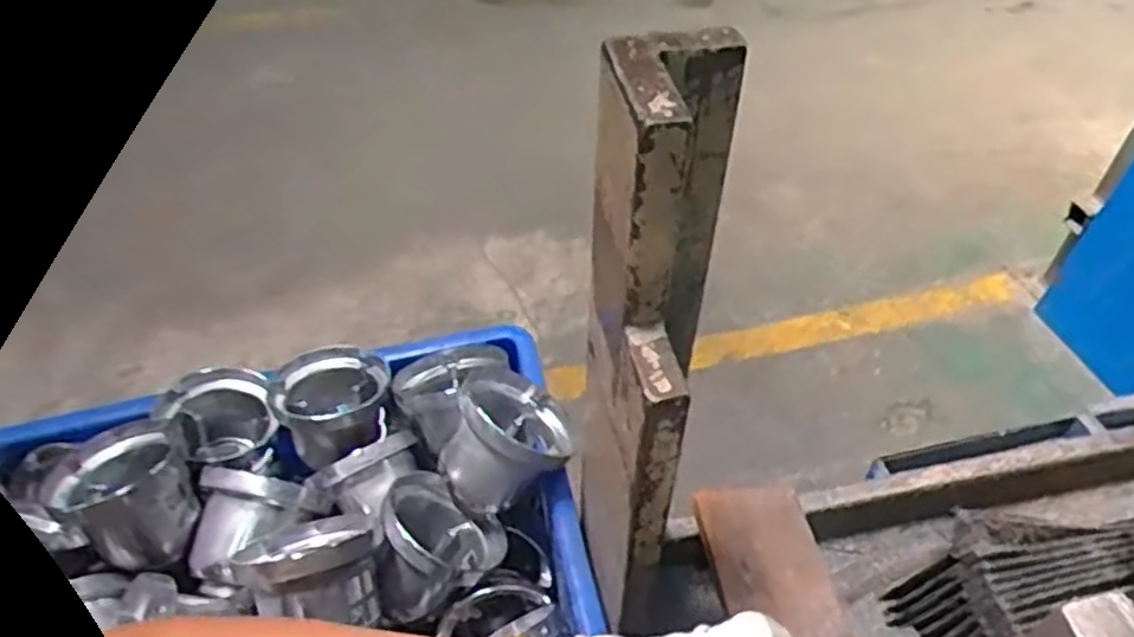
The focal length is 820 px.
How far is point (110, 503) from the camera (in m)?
0.53
